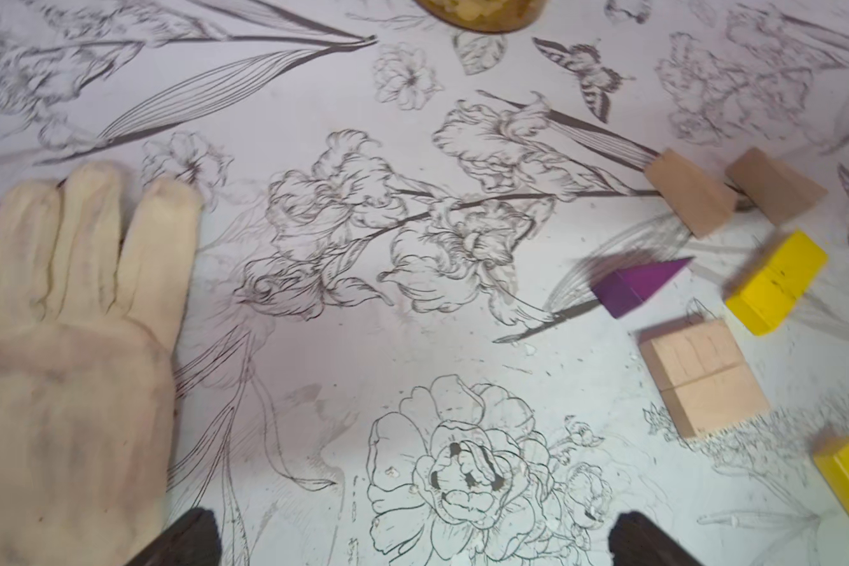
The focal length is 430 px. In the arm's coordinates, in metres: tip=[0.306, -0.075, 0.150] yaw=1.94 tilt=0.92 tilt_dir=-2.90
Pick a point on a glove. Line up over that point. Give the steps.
Glove: pixel (0, 381)
Where the gripper would land: (374, 519)
Gap right in the image ≈ -0.185 m
Gap up in the image ≈ 0.059 m
Image right, in the arm's axes = (cos(yaw), sin(yaw)) = (cos(1.94), sin(1.94)) = (-0.361, 0.933)
Image up, in the arm's axes = (-sin(yaw), cos(yaw)) = (-0.933, -0.361)
Move = gap right * image right + gap up * image up = -0.185 * (-0.361, 0.933) + 0.059 * (-0.933, -0.361) = (0.012, -0.194) m
New position = tip + move = (0.306, -0.075) + (0.012, -0.194) = (0.318, -0.269) m
Length of the move = sqrt(0.012^2 + (-0.194)^2) = 0.194 m
Lined up before moving (within 0.02 m)? 0.194 >= 0.02, so no
